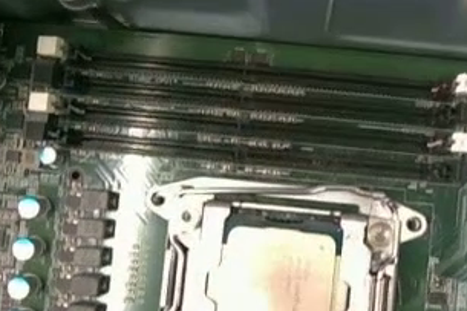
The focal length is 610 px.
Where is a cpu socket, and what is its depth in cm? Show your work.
Pixel: (280, 273)
Edge pixels: (162, 278), (394, 299)
Apparent size = sqrt((394 - 162)**2 + (299 - 278)**2) = 233 px
Actual size ~ 8.4 cm
Depth = focal length * actual size / apparent size = 610 * 8.4 / 233 = 22.0 cm
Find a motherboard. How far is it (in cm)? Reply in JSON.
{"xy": [133, 232], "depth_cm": 22.7}
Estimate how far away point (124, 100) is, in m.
0.23
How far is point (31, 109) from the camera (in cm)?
21.3
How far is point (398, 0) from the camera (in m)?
0.19
